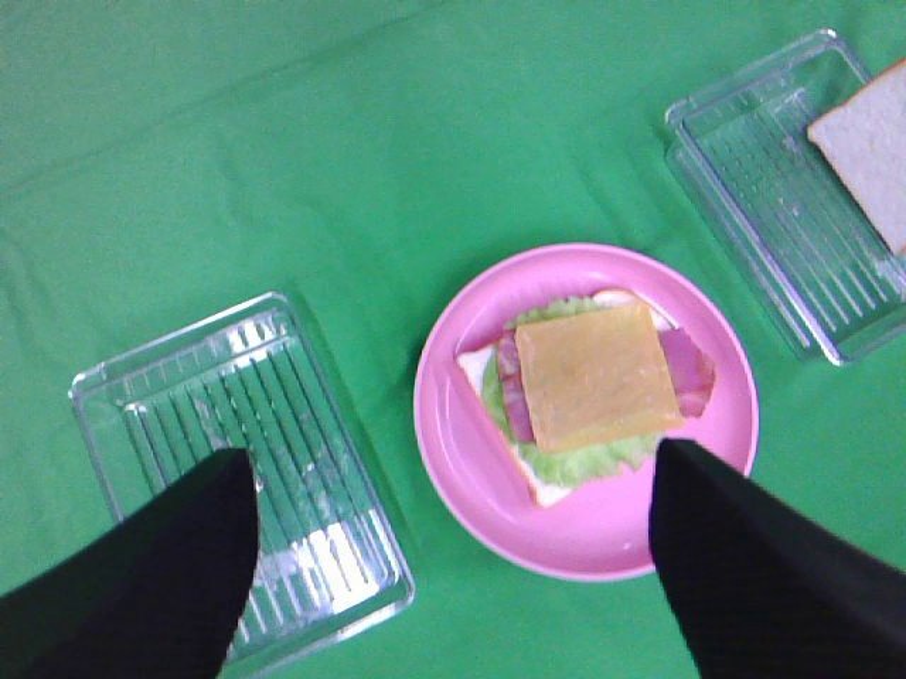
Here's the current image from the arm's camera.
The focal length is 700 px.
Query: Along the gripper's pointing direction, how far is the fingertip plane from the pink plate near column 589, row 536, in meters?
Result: 0.250 m
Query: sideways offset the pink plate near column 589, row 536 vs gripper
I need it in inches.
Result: 3.5 in right
